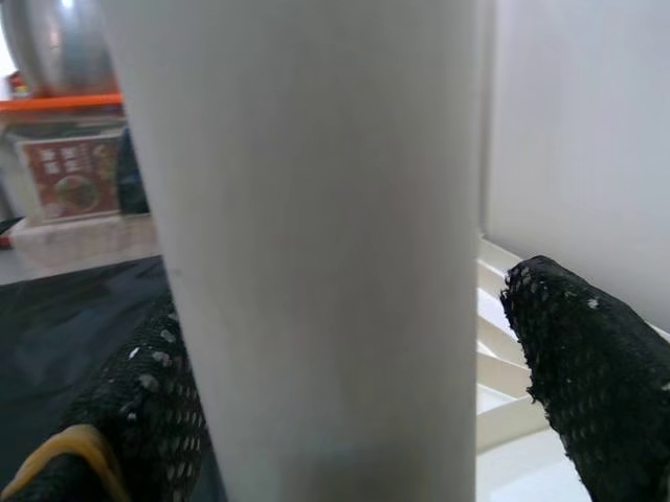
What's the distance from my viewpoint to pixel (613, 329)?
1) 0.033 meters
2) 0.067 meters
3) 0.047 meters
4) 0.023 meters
2) 0.067 meters
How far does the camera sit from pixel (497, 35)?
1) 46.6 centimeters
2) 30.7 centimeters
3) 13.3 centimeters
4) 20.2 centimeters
1) 46.6 centimeters
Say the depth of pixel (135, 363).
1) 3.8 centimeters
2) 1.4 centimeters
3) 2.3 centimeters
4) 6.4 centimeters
4) 6.4 centimeters
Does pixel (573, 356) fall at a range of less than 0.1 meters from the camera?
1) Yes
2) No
1) Yes
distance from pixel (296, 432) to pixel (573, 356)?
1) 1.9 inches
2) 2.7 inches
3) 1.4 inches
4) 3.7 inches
1) 1.9 inches
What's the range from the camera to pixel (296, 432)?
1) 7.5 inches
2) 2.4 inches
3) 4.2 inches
2) 2.4 inches
